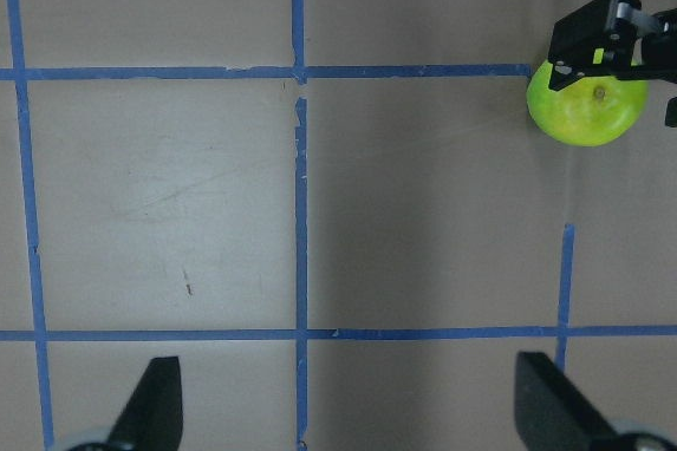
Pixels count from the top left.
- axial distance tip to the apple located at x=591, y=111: 0.26 m.
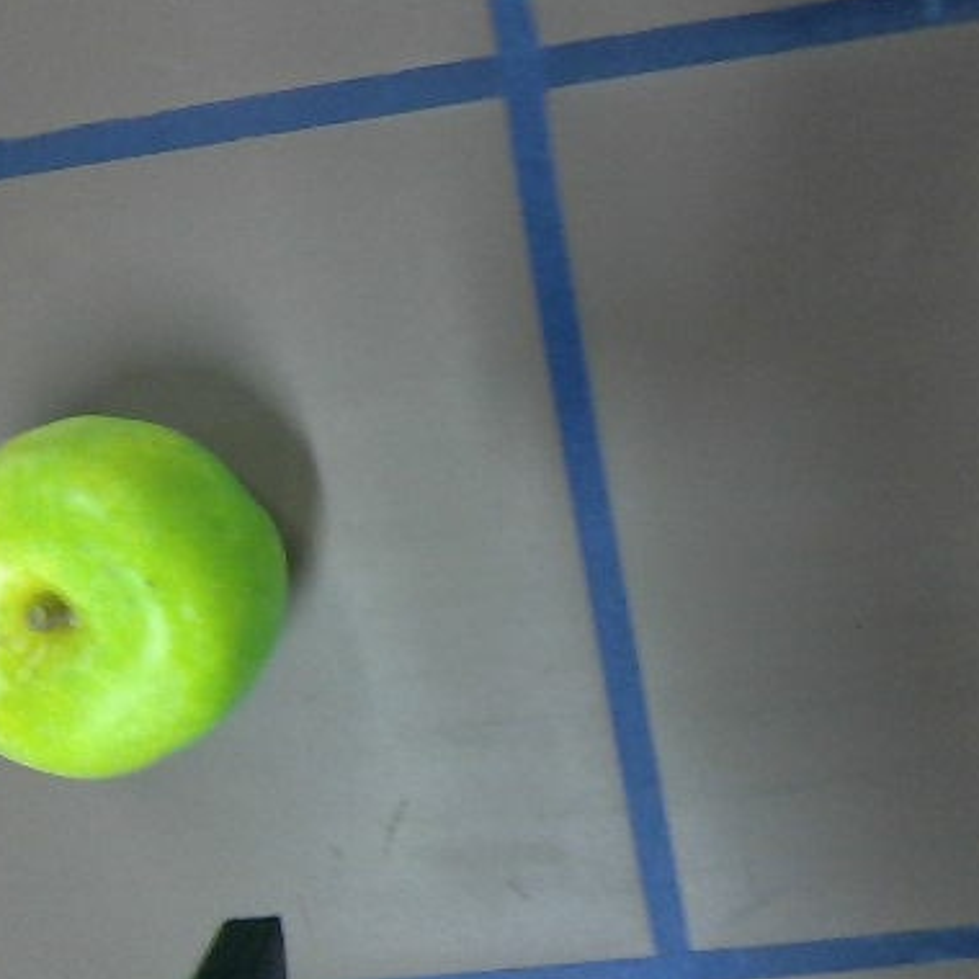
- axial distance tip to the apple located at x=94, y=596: 0.10 m.
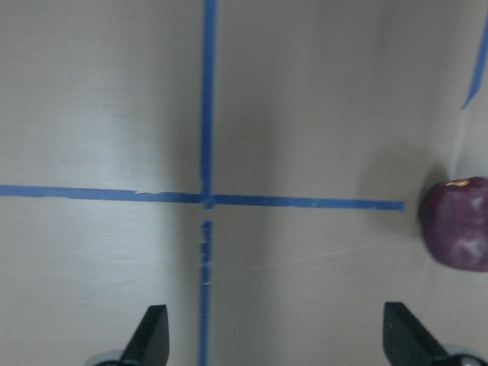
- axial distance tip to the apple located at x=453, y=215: 0.15 m.
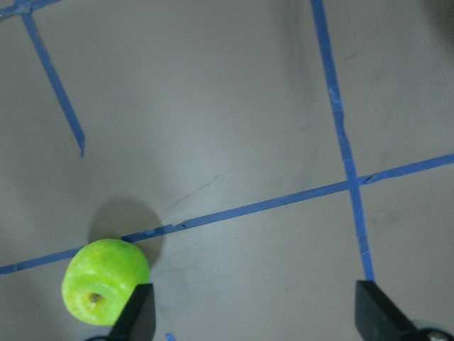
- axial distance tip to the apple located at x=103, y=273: 0.13 m.
